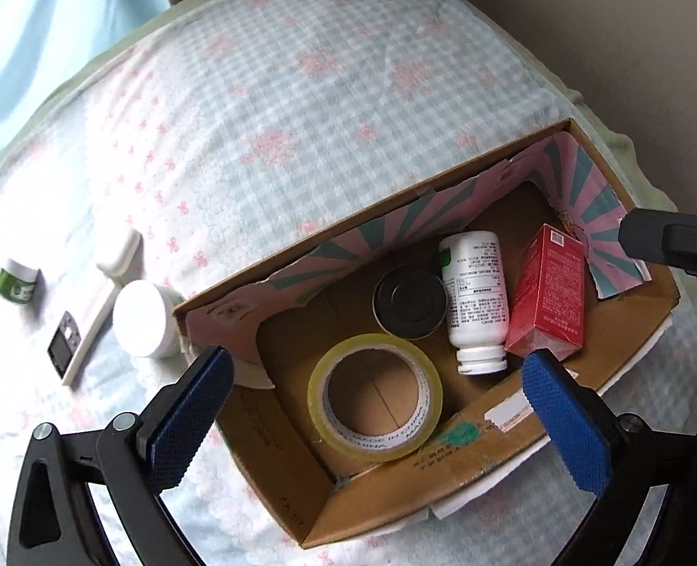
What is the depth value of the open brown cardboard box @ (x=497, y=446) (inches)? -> 7.0 inches
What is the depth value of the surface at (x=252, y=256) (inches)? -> 12.0 inches
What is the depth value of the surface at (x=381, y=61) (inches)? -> 13.2 inches
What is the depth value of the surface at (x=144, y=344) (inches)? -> 10.3 inches
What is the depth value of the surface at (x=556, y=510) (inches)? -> 8.9 inches
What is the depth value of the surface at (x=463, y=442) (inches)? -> 8.1 inches
